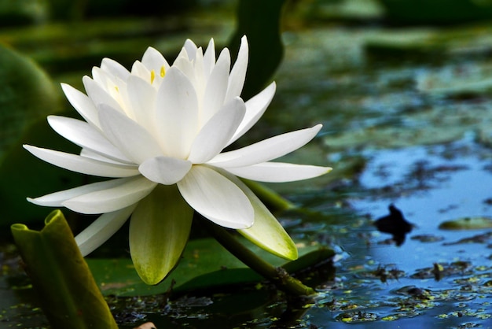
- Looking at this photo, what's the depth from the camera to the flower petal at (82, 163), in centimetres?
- ~44.3 centimeters.
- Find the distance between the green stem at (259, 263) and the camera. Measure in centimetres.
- ~44.9 centimeters.
